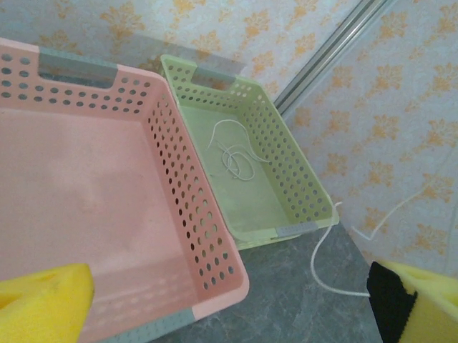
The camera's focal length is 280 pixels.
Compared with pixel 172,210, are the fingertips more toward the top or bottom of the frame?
Bottom
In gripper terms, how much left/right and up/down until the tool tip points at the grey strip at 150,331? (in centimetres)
Left 5.3cm, down 10.9cm
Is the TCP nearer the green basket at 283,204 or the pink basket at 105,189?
The pink basket
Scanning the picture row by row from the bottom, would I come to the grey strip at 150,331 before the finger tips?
Yes
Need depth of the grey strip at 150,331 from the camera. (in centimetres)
~19.0cm
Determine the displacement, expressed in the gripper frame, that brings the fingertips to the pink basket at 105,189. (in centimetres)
Left 14.3cm, down 8.7cm, forward 21.1cm
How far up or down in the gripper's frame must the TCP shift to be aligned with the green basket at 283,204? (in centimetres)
Down 18.4cm
